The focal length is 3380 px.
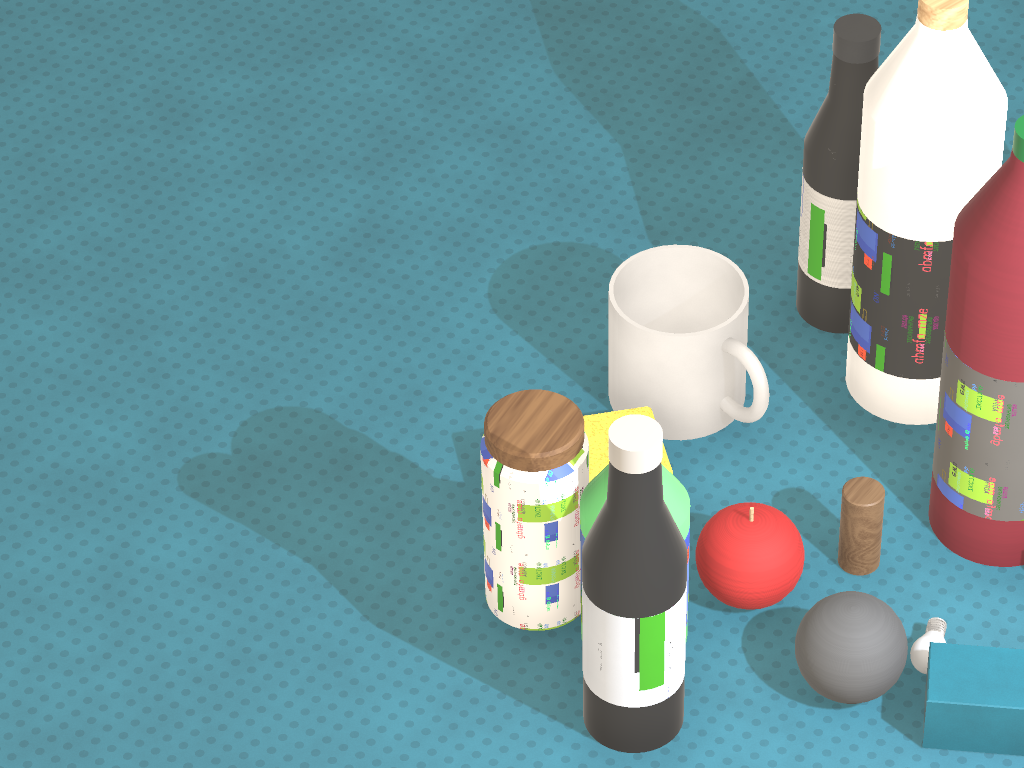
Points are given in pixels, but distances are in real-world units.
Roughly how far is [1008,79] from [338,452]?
0.610m

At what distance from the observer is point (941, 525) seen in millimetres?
2109

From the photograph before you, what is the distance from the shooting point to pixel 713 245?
2.334m

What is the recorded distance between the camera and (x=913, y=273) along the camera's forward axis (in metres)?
2.111

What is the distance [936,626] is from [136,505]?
51.3cm

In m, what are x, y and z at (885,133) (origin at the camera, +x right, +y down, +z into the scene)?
(0.227, -0.152, 2.054)

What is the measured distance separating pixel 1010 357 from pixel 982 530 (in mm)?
145

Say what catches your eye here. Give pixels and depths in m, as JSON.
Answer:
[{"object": "cylinder", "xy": [861, 525], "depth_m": 2.067}, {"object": "ball", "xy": [851, 647], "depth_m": 1.974}]

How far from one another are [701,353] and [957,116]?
0.231m

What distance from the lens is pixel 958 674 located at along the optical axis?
1979mm

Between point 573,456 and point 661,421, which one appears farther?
point 661,421

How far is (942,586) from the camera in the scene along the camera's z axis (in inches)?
82.26

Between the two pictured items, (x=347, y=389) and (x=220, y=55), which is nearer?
(x=347, y=389)

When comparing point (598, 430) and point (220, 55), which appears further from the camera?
point (220, 55)

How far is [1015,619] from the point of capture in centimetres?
206.8

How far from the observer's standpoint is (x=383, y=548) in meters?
2.123

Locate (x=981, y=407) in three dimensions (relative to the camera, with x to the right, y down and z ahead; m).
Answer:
(0.280, 0.014, 2.019)

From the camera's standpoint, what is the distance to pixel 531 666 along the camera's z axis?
80.58 inches
